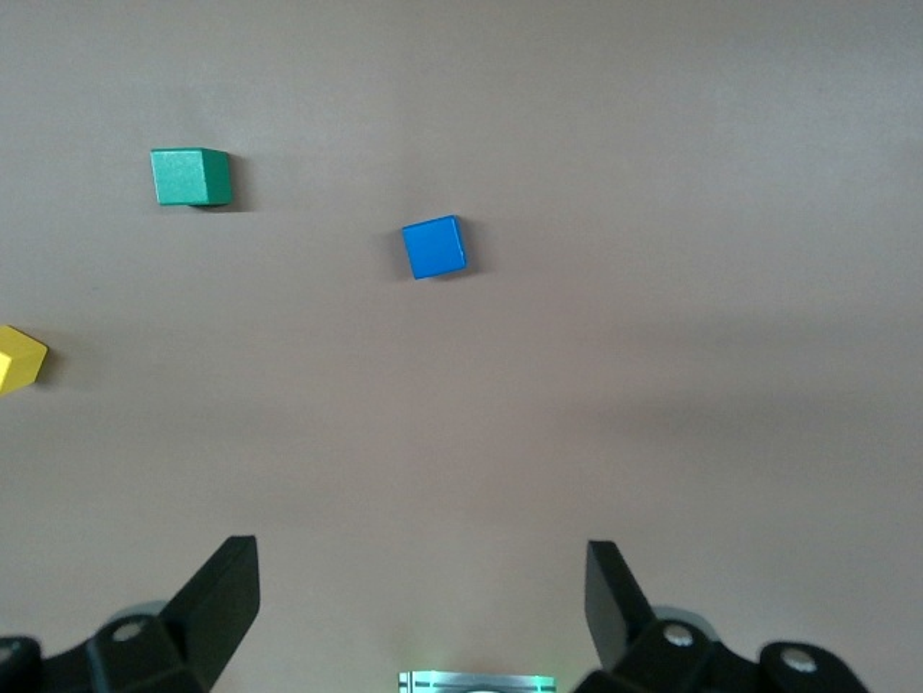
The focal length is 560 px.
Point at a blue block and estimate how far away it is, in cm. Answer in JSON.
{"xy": [434, 241], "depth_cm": 51.1}
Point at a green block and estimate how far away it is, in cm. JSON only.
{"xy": [191, 176], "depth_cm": 50.2}
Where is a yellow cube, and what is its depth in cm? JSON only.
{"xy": [20, 352], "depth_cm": 57.2}
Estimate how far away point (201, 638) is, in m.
0.117
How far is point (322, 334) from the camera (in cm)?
58.6
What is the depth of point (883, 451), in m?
0.593
